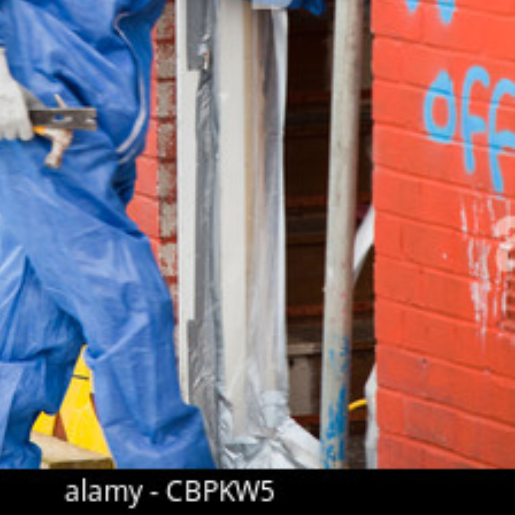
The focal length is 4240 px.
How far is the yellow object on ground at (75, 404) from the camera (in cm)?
1218.9
